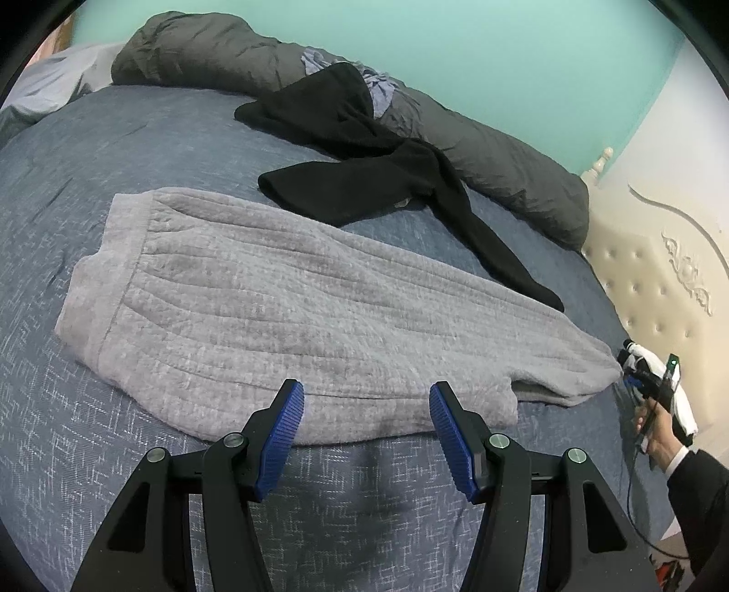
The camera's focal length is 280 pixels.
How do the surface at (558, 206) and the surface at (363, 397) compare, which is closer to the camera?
The surface at (363, 397) is closest.
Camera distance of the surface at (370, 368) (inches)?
Looks like 6.8 in.
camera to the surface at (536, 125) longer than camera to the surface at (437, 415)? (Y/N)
Y
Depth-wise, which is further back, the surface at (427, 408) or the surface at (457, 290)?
the surface at (457, 290)
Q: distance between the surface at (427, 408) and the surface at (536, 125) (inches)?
Somewhere around 49.1 in.
